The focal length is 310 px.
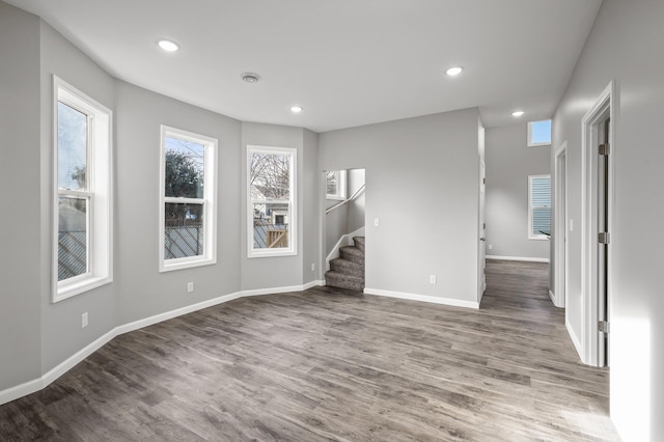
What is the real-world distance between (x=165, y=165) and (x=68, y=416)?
273 cm

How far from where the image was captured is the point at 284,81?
337 centimetres

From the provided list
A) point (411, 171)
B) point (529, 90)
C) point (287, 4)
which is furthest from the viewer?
point (411, 171)

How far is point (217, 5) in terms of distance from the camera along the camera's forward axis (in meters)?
2.14

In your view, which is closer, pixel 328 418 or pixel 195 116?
pixel 328 418

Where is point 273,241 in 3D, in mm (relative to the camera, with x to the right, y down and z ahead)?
(-973, 336, 5180)

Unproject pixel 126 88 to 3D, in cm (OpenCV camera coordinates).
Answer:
(-224, -144, 339)

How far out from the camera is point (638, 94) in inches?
62.0

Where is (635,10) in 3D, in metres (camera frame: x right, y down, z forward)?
(1.58, -1.09, 1.62)

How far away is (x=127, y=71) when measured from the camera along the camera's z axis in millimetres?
3119

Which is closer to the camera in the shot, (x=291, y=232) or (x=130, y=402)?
(x=130, y=402)

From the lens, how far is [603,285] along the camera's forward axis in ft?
8.44

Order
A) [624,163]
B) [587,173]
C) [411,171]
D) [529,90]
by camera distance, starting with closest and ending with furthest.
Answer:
[624,163] < [587,173] < [529,90] < [411,171]

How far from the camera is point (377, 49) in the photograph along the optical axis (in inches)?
106

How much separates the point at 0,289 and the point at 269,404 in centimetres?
199

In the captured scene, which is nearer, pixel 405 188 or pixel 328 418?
pixel 328 418

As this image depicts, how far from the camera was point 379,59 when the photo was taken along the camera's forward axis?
9.47 feet

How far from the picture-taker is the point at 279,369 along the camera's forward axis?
8.61ft

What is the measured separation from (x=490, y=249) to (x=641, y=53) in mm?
7712

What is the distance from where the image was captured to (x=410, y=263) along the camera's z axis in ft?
15.4

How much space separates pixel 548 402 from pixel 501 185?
734 centimetres

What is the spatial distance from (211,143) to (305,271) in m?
2.51

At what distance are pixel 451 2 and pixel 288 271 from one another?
417 cm
